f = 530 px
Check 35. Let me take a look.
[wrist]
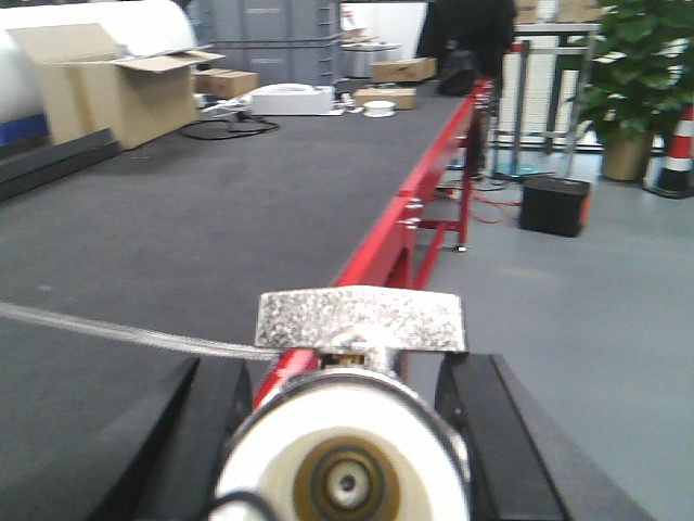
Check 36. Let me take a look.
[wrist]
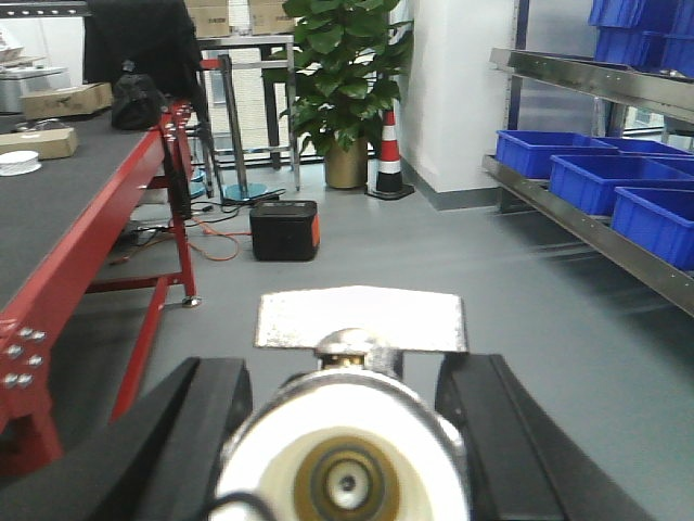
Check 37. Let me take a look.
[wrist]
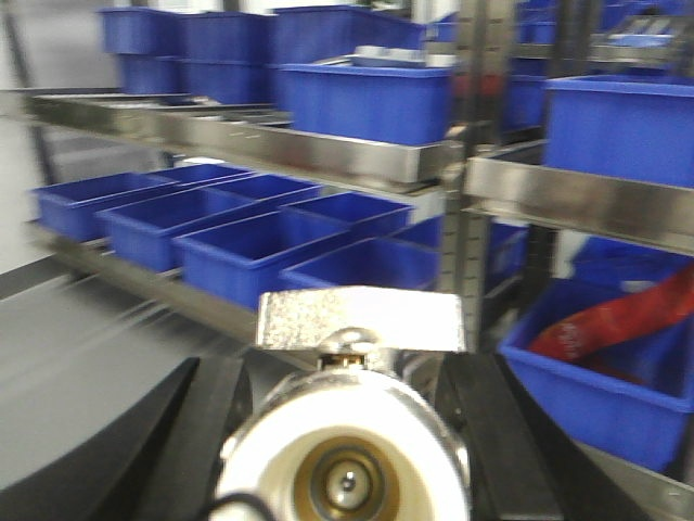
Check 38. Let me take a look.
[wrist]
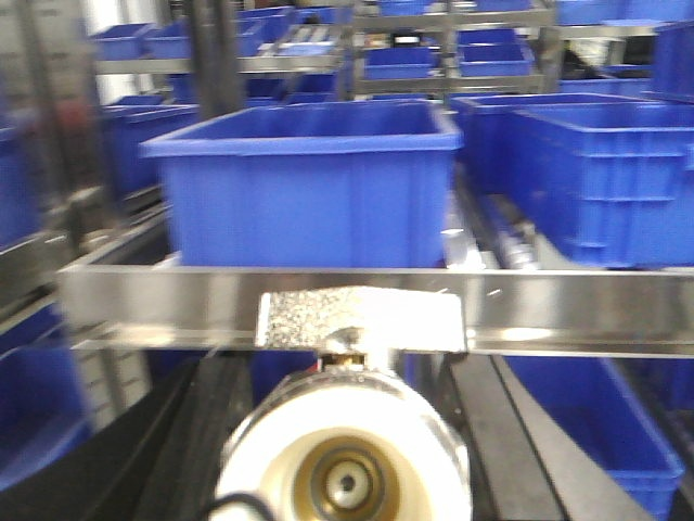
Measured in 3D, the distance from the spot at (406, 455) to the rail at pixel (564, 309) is 2 feet.
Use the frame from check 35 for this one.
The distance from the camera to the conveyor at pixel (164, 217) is 4 feet.
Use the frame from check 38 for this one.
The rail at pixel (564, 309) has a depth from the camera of 2 feet.
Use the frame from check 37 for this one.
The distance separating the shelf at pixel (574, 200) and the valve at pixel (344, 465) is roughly 3 feet.
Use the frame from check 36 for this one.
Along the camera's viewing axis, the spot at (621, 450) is 5 feet out.
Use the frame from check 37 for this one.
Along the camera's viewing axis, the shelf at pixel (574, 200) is 3 feet out.
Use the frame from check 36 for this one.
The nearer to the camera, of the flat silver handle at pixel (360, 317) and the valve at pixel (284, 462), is the valve.
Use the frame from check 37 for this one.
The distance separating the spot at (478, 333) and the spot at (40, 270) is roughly 7 feet.
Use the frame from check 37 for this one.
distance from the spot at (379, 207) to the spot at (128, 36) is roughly 4 feet
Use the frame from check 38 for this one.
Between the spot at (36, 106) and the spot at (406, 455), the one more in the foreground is the spot at (406, 455).
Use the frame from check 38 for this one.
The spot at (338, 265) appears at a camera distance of 2 feet.
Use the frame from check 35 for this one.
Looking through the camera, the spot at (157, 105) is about 6 feet away.
